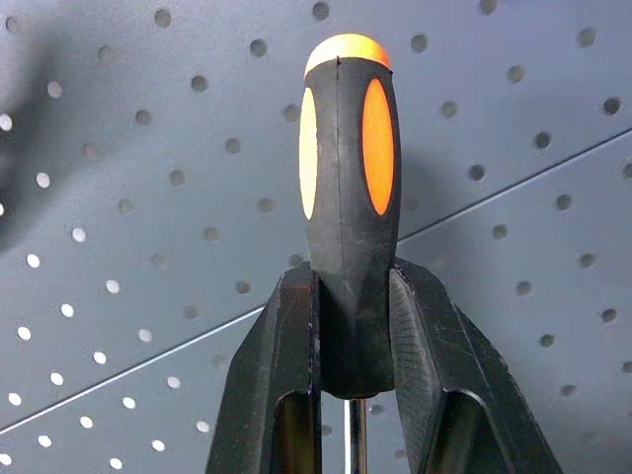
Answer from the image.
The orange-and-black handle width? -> 21 mm.
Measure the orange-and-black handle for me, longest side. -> 83 mm.
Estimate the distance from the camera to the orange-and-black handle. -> 83 mm.
